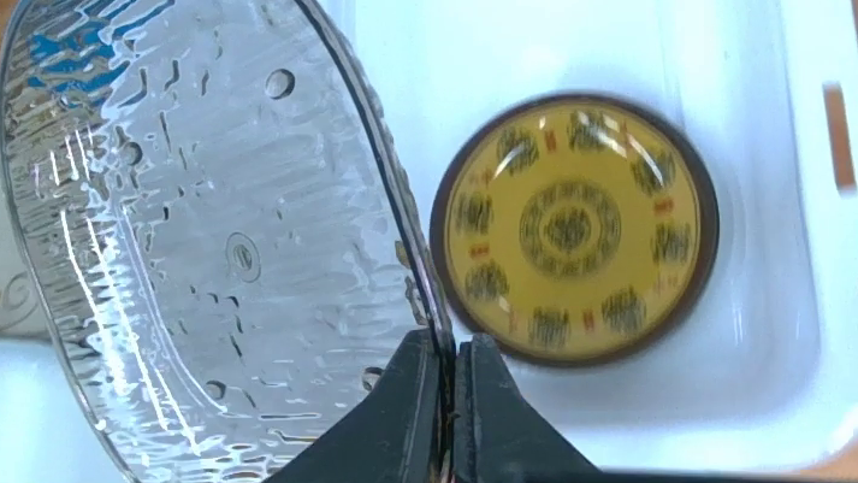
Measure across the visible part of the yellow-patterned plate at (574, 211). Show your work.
Physical span ≈ 14.5 cm
Edges: (575, 94), (575, 365)
Span in the image = 365 - 94 = 271 px
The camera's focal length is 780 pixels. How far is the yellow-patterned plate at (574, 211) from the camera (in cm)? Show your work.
Depth = focal length × physical span / span in the image = 780 × 14.5 / 271 = 41.7 cm
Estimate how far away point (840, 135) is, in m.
0.259
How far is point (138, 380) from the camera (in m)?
0.211
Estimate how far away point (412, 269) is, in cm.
16.2
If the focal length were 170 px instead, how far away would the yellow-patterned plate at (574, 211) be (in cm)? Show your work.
Depth = focal length × physical span / span in the image = 170 × 14.5 / 271 = 9.1 cm
